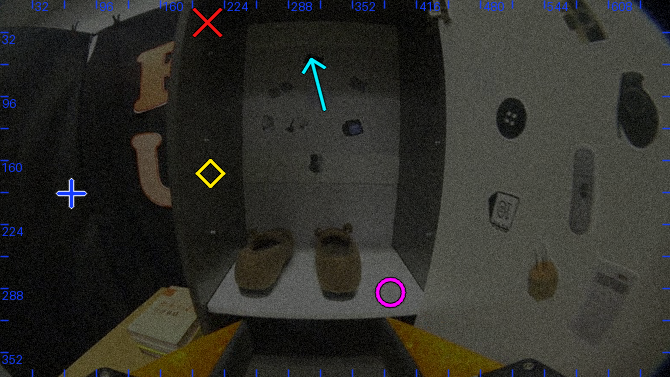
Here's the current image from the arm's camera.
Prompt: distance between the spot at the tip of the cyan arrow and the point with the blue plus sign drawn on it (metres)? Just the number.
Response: 0.992

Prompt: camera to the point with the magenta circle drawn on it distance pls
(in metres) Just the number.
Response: 0.421

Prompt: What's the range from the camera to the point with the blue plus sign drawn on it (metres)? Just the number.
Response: 0.696

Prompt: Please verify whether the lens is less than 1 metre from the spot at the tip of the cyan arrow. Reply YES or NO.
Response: YES

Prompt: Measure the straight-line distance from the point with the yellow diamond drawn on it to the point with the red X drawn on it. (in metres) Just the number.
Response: 0.300

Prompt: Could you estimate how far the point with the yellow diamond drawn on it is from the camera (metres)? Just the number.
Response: 0.415

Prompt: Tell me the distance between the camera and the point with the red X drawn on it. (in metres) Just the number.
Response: 0.351

